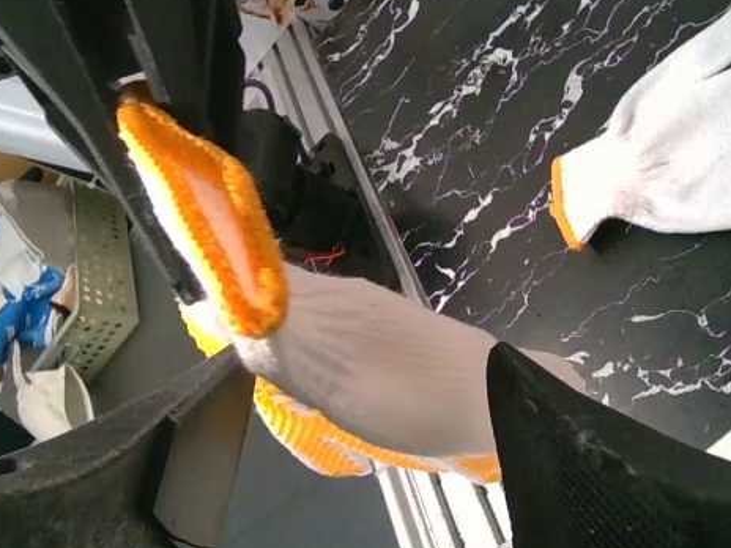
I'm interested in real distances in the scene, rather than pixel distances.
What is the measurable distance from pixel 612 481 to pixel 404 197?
46.1 centimetres

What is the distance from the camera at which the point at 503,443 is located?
4.91 inches

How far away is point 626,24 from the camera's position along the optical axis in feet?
1.366

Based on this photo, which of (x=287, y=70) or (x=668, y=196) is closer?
(x=668, y=196)

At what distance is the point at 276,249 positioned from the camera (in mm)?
108

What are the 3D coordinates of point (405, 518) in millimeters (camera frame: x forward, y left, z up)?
(425, -28, -169)

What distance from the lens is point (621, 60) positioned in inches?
16.19

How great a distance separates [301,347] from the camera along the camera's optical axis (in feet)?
0.452

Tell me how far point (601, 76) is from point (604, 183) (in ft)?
0.307

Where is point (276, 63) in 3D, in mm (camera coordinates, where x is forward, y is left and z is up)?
(742, 107, 252)

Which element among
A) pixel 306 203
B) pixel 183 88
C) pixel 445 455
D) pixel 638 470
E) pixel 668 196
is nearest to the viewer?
pixel 638 470

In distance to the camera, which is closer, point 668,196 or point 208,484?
point 208,484

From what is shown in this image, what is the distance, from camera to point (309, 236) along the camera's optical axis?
0.525 metres

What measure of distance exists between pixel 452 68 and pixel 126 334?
1.709 ft

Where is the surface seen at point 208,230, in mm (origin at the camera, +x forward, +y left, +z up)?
(108, 27, 8)

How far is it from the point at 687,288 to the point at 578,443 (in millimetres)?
297

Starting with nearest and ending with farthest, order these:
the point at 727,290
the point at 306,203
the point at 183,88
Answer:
the point at 183,88
the point at 727,290
the point at 306,203

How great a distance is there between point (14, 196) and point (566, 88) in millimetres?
678

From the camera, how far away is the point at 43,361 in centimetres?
74.8

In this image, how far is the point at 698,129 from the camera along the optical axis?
0.353m

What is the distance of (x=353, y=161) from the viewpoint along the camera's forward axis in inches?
22.91

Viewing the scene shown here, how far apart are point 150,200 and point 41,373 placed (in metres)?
0.720

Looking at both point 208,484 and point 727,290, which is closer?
point 208,484
